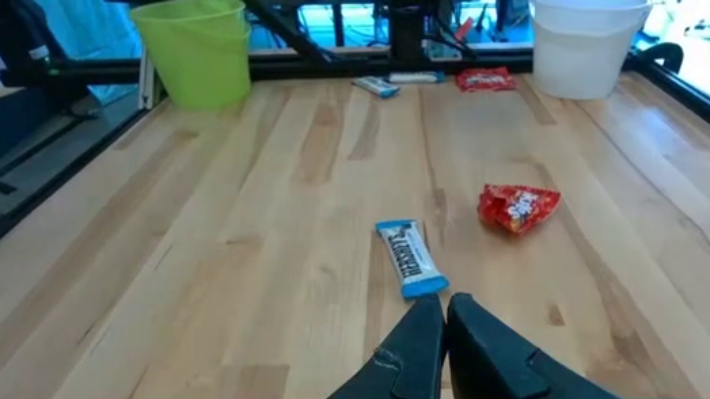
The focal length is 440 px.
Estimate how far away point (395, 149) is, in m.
0.506
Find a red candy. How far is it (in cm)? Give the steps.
Location: (515, 205)
Edges: (478, 206), (550, 212)
Apparent size = √((550 − 478)² + (212 − 206)²) = 72 px
Real size ≈ 6.1 cm
Depth = focal length × real size / apparent size = 440 × 6.1 / 72 = 37.3 cm
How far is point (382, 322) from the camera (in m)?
0.301
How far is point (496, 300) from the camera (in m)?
0.315
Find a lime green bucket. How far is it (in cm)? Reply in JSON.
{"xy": [196, 31], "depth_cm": 54.7}
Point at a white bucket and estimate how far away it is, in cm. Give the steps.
Location: (584, 29)
Edges: (534, 49), (627, 49)
Apparent size = 627 − 534 = 93 px
Real size ≈ 12.1 cm
Depth = focal length × real size / apparent size = 440 × 12.1 / 93 = 57.2 cm
